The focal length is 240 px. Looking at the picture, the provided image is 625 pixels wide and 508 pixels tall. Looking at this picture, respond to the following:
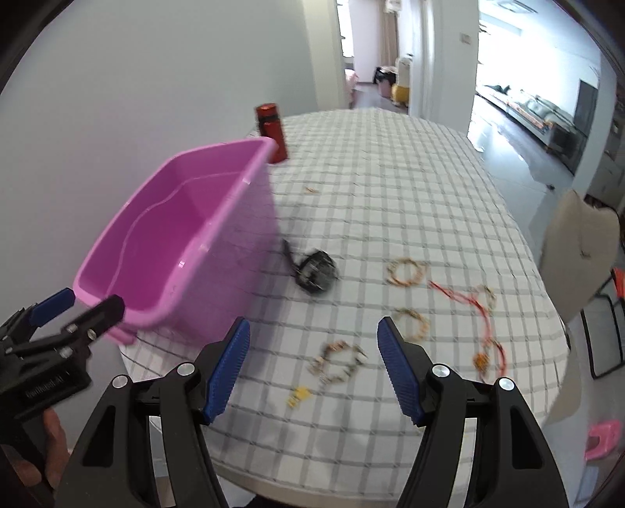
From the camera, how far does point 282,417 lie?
10.99 inches

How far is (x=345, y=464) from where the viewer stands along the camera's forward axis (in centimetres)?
23.0

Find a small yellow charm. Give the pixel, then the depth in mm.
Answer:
(298, 395), 296 mm

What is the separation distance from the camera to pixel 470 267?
1.259ft

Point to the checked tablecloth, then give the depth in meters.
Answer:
(391, 187), 0.543 meters

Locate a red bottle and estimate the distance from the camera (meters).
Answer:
[271,131], 0.590 meters

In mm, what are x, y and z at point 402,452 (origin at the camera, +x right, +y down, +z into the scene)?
(116, 243, 228)

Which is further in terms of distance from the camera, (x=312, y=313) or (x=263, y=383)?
(x=312, y=313)

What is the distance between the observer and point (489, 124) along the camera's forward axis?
9.857 feet

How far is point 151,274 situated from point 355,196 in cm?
46.9

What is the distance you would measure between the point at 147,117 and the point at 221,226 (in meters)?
0.447

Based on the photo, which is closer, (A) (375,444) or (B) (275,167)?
(A) (375,444)

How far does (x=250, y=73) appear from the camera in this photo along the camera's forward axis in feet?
2.452

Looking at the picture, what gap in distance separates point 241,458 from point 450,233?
543mm

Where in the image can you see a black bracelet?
[317, 269]

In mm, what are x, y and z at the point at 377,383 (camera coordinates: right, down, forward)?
(88, 160, 293)

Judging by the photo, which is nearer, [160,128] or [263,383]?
[263,383]

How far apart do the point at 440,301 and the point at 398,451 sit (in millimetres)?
242

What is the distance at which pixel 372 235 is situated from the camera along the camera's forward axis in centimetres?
45.5

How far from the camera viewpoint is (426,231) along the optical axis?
447 millimetres

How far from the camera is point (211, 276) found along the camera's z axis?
0.831ft

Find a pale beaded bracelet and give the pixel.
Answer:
(337, 360)
